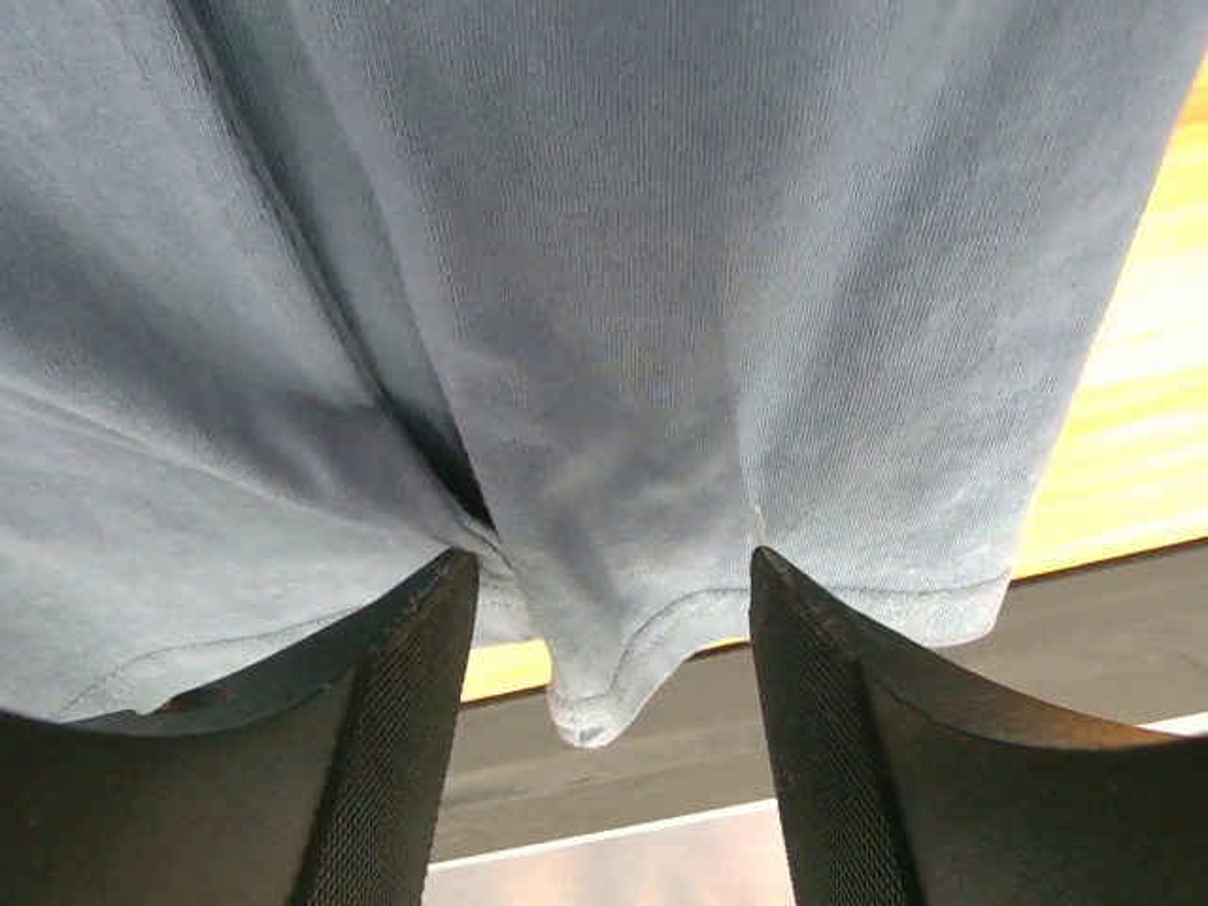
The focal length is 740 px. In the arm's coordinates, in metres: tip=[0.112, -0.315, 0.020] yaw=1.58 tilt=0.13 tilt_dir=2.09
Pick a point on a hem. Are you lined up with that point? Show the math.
Hem: pixel (604, 680)
Spot straight below the gripper: (610, 555)
Gap right in the picture ≈ -0.001 m
Gap up in the picture ≈ -0.049 m
Picture right, in the arm's axes = (cos(yaw), sin(yaw)) = (cos(1.58), sin(1.58)) = (-0.009, 1.000)
Picture up, in the arm's axes = (-sin(yaw), cos(yaw)) = (-1.000, -0.009)
Move = gap right × picture right + gap up × picture up = -0.001 × (-0.009, 1.000) + (-0.049) × (-1.000, -0.009) = (0.049, -0.001) m
Goal = tip + move = (0.112, -0.315) + (0.049, -0.001) = (0.161, -0.316) m
Distance to move = √(0.049² + (-0.001)²) = 0.049 m
Lined up (within 0.02 m)? 0.049 ≥ 0.02, so no
